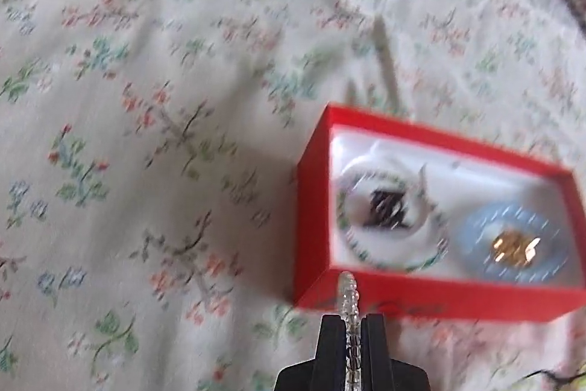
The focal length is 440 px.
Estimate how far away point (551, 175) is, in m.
0.283
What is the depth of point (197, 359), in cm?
18.9
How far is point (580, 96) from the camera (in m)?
0.479
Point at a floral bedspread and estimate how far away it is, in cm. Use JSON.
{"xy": [111, 55], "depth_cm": 24.7}
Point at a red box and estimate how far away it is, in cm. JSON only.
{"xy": [419, 294], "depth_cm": 21.1}
